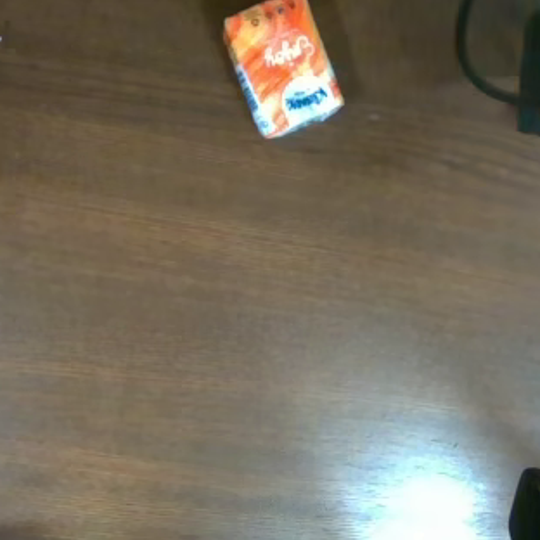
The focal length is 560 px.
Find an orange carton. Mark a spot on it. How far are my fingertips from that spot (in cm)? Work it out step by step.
Where the fingertips would meet: at (232, 504), depth ≈ 9.5 cm
Orange carton: at (274, 42), depth ≈ 34.0 cm
Forward = object depth − fingertip depth = 34.0 − 9.5 = 24.5 cm
Right of the fingertips ≈ 2.3 cm
Down from the fingertips ≈ -19.3 cm
Straight-line distance = √(forward² + right² + down²) = √(24.5² + 2.3² + (-19.3)²) = 31.3 cm
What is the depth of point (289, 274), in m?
0.389
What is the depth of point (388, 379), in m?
0.411
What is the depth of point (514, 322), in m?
0.421
